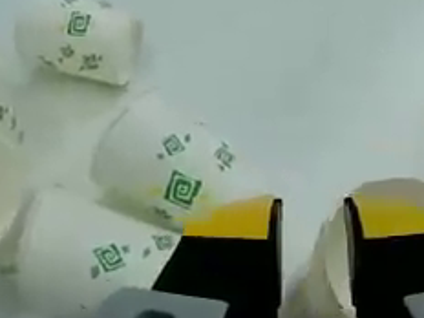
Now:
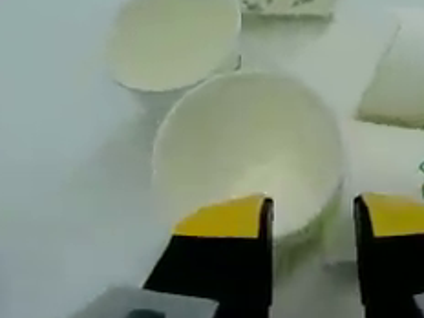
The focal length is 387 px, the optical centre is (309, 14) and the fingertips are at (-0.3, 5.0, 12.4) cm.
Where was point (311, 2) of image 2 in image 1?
[96, 69]
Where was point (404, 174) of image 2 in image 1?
[80, 254]
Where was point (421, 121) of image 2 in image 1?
[141, 209]
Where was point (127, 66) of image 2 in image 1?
out of view
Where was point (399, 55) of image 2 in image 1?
[116, 141]
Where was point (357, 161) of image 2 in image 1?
[42, 226]
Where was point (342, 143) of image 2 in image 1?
[32, 214]
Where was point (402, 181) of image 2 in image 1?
[76, 261]
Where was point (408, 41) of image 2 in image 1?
[129, 128]
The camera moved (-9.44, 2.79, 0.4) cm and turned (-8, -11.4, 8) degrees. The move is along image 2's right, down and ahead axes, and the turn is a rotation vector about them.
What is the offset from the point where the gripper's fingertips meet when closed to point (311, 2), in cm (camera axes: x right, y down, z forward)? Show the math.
In image 1: (96, 69)
Lens distortion: too large to triangulate
Estimated depth ~ 25.8 cm
Right of the camera = (x - centre x) * depth / focal length = (311 - 309) * 25.8 / 387 = 0.1 cm
Down from the camera = (y - centre y) * depth / focal length = (2 - 14) * 25.8 / 387 = -0.8 cm
From the fingertips = (right, down, depth) - fingertips = (0.1, -0.8, 25.8) - (-0.3, 5.0, 12.4) = (0.4, -5.8, 13.4) cm
If I closed now, would that point be between the fingertips? no
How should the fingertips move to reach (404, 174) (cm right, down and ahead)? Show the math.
In image 1: (80, 254)
Lens distortion: too large to triangulate
Estimated depth ~ 14.0 cm
Right of the camera ~ 3.8 cm
Down from the camera ~ 6.3 cm
From the fingertips = (right, down, depth) - fingertips = (3.8, 6.3, 14.0) - (-0.3, 5.0, 12.4) = (4.1, 1.3, 1.6) cm
If I closed now, would that point be between the fingertips? no
